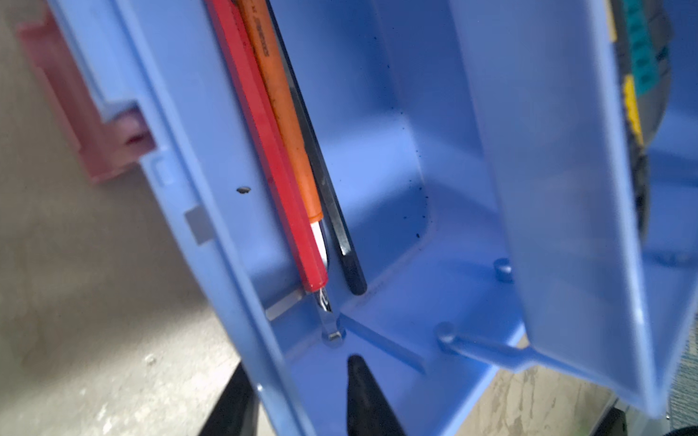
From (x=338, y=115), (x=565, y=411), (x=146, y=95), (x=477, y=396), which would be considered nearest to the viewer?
(x=146, y=95)

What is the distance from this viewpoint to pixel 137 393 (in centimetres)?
11.3

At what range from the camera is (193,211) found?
2.21 inches

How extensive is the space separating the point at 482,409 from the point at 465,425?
0.069 feet

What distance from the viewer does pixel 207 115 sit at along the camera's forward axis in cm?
11.9

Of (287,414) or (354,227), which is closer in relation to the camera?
(287,414)

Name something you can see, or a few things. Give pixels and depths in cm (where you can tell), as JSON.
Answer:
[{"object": "black rod", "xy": [329, 198], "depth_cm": 15.2}, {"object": "pink latch", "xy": [71, 82]}]

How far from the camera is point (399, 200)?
0.610 ft

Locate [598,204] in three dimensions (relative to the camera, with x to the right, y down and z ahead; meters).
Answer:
(0.050, -0.003, 0.073)

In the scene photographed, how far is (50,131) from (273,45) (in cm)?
8.5

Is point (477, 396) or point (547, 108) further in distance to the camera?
point (477, 396)

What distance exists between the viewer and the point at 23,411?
92 mm

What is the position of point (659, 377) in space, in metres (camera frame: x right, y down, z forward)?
(0.071, 0.034, 0.089)

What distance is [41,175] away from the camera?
9.0cm

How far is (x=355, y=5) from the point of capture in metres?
0.158

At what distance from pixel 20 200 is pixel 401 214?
6.60 inches

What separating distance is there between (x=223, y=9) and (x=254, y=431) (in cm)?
13.4

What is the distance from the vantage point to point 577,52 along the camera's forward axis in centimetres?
6.5
